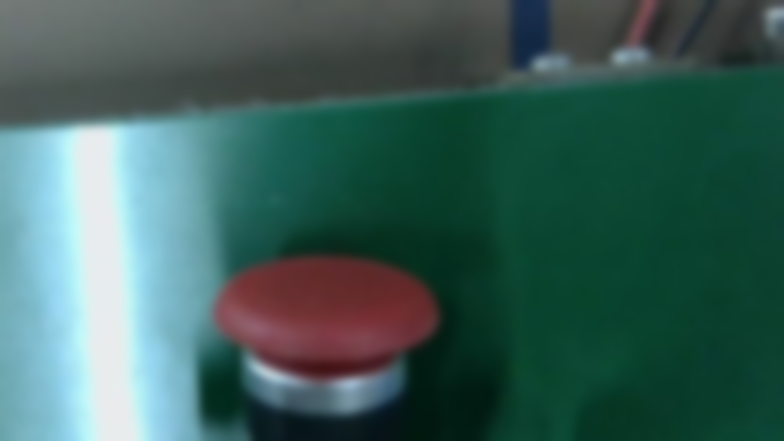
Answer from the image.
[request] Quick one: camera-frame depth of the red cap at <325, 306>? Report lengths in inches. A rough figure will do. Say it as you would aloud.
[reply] Five inches
